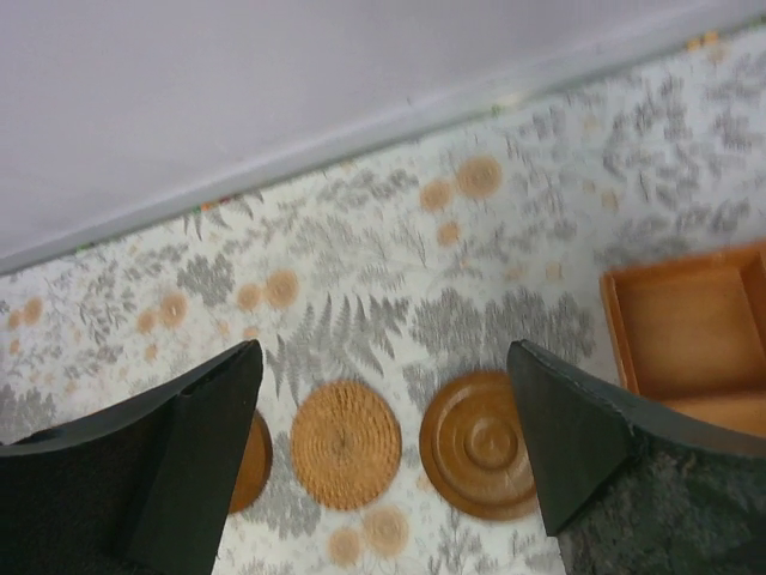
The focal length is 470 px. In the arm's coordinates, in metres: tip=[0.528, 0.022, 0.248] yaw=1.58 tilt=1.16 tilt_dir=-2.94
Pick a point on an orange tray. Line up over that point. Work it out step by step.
Orange tray: pixel (688, 330)
Going straight down, the gripper lands at: (510, 386)
Error right in the image: about 0.123 m
Error up in the image: about 0.035 m
Image right, in the arm's axes = (cos(yaw), sin(yaw)) = (cos(1.58), sin(1.58)) = (-0.009, 1.000)
Image up, in the arm's axes = (-sin(yaw), cos(yaw)) = (-1.000, -0.009)
Move = error right * image right + error up * image up = 0.123 * (-0.009, 1.000) + 0.035 * (-1.000, -0.009) = (-0.036, 0.123) m
New position = tip + move = (0.528, 0.022) + (-0.036, 0.123) = (0.492, 0.145) m
Length of the move = sqrt((-0.036)^2 + 0.123^2) = 0.128 m
Already lined up (within 0.02 m)? 0.128 >= 0.02, so no
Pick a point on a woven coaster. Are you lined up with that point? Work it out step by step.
Woven coaster: pixel (346, 443)
Going straight down, the gripper lands at: (510, 386)
Error right in the image: about -0.138 m
Error up in the image: about -0.046 m
Image right, in the arm's axes = (cos(yaw), sin(yaw)) = (cos(1.58), sin(1.58)) = (-0.009, 1.000)
Image up, in the arm's axes = (-sin(yaw), cos(yaw)) = (-1.000, -0.009)
Move = error right * image right + error up * image up = -0.138 * (-0.009, 1.000) + (-0.046) * (-1.000, -0.009) = (0.047, -0.138) m
New position = tip + move = (0.528, 0.022) + (0.047, -0.138) = (0.575, -0.116) m
Length of the move = sqrt(0.047^2 + (-0.138)^2) = 0.146 m
Lined up (within 0.02 m)? 0.146 >= 0.02, so no
